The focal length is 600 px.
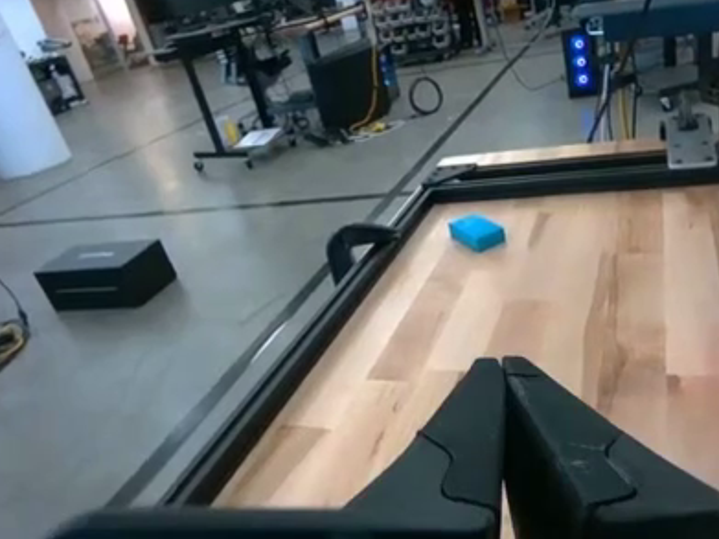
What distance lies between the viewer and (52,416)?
215.1 centimetres

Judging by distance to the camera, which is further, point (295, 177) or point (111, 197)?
point (111, 197)

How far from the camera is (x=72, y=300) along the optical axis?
2935 mm

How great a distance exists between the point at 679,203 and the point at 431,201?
287mm

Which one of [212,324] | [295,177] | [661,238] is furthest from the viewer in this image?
[295,177]

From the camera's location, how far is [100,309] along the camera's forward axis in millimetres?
2820

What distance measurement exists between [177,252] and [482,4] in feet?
11.982

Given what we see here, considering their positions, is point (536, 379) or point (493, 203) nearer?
point (536, 379)

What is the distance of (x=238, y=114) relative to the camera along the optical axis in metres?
4.812

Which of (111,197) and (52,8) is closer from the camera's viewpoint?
(111,197)

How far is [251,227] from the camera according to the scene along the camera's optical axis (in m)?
3.243

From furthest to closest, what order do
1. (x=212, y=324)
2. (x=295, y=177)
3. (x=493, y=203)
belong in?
(x=295, y=177)
(x=212, y=324)
(x=493, y=203)

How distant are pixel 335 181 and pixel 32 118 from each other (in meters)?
3.037

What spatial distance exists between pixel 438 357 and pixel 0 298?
3.343m

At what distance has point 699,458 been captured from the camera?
1.009 feet

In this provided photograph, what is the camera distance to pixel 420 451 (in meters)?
0.069

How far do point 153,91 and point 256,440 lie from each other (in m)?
6.384

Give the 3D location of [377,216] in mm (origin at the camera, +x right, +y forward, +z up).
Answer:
(101, 2927, 259)

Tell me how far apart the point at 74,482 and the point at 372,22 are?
13.907ft

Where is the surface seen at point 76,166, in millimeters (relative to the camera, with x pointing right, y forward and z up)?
(-2305, 5302, 851)

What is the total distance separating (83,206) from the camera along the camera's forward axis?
4.386m

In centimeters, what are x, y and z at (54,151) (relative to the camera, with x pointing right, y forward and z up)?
(-249.1, 533.5, 97.5)

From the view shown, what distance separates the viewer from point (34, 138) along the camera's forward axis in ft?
17.110
